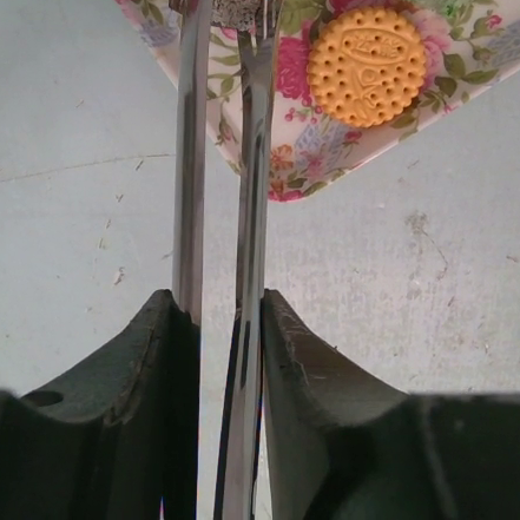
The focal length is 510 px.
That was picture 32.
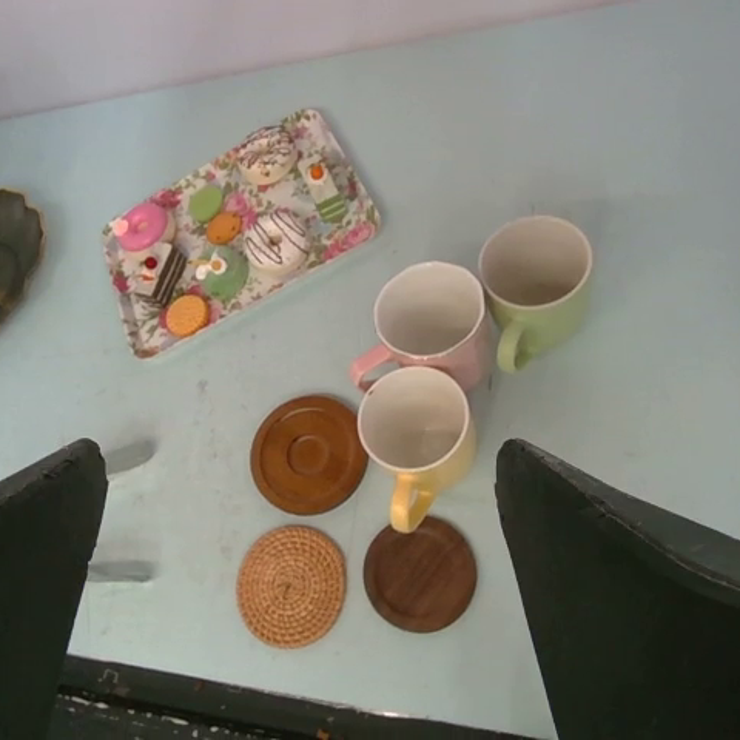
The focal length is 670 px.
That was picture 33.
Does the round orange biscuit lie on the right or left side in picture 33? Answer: left
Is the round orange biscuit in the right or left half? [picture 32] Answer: right
